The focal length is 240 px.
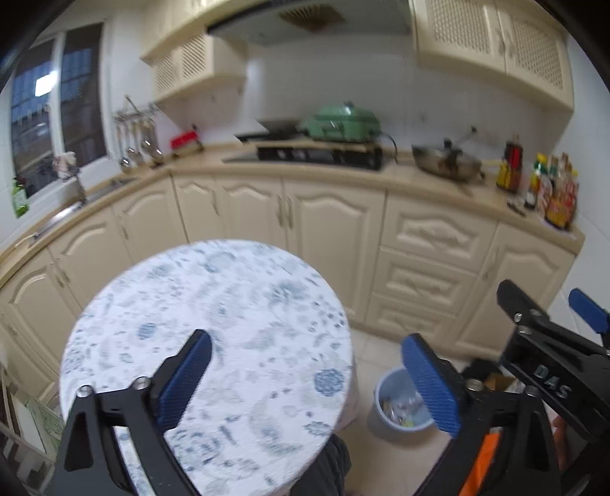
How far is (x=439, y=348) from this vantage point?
39.21 inches

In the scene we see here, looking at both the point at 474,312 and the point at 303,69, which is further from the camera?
the point at 303,69

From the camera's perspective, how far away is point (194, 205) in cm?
120.7

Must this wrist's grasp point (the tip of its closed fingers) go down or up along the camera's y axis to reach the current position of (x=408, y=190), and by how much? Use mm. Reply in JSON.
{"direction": "up", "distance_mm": 284}

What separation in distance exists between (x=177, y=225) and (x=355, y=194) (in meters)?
1.10

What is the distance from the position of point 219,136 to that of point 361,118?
1.23 m

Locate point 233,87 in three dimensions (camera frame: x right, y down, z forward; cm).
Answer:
(-48.8, -122.4, 121.5)

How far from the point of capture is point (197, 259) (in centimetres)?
52.2

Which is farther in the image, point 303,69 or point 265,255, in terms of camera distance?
point 303,69

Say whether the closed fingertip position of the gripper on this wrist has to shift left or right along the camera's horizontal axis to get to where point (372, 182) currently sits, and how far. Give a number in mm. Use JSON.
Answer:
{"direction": "right", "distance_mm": 215}

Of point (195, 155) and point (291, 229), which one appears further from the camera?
point (195, 155)

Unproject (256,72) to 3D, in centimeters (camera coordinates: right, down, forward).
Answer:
(-31.4, -123.2, 110.1)

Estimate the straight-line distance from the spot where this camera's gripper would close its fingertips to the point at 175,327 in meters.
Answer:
0.33

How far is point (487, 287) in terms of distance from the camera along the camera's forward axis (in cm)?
71.1

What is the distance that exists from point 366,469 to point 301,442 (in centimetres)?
71.8

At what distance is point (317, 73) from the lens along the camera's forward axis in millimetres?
986

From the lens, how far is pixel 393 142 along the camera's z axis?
101.4cm

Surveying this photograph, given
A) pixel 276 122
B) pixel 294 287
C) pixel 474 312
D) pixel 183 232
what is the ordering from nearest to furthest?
pixel 294 287 → pixel 474 312 → pixel 276 122 → pixel 183 232

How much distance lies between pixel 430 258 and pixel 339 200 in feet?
1.27

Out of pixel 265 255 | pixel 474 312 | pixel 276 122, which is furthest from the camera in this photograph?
pixel 276 122

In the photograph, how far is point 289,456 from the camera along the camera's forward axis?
0.663 ft

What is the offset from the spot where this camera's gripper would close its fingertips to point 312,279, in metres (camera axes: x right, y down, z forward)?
(0.012, -0.017, 0.325)

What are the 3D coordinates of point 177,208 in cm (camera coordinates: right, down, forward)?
(-77.6, -37.0, 126.9)

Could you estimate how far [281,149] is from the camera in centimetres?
93.6

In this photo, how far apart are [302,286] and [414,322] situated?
0.75 m

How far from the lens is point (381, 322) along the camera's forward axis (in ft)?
3.52

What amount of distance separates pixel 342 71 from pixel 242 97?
686 millimetres
